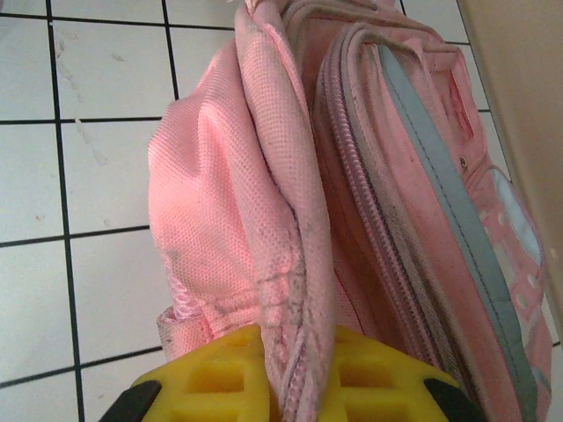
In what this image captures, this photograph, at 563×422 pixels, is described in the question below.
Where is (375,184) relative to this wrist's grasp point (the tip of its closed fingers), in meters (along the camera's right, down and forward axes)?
(0.029, -0.044, 0.021)

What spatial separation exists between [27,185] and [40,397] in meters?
0.16

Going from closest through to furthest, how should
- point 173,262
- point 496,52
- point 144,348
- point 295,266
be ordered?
1. point 295,266
2. point 173,262
3. point 144,348
4. point 496,52

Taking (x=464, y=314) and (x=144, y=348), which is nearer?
(x=464, y=314)

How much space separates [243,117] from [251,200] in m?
0.02

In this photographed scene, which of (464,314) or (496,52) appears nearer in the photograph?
(464,314)

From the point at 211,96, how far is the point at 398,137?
7.2cm

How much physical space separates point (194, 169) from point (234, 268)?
27mm

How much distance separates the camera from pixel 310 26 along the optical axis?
131mm

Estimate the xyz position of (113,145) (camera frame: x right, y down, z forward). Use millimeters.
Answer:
(-146, -60, 300)

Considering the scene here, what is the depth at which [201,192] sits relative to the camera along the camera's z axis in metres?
0.08

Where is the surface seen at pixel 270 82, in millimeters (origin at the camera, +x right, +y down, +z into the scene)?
(-3, -31, 81)

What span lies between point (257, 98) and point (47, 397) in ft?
0.93

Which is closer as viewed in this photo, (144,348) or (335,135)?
(335,135)

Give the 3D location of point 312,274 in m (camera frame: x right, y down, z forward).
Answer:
(0.006, 0.012, 0.070)

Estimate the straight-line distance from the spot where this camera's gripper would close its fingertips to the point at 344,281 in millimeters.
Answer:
37

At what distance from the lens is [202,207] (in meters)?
0.08

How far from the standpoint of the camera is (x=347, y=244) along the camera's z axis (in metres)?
0.12

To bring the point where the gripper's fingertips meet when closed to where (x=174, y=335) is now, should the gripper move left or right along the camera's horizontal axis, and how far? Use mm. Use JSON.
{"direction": "left", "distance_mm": 33}

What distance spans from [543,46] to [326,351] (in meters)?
0.53

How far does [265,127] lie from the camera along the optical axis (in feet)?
0.26

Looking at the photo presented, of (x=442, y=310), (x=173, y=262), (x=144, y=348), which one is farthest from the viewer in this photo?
(x=144, y=348)

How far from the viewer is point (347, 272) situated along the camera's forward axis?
122 millimetres

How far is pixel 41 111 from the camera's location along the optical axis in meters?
0.29

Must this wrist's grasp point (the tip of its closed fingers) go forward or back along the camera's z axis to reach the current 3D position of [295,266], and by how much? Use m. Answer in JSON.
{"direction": "back", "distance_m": 0.021}

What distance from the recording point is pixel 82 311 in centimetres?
26.6

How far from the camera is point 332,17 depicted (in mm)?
140
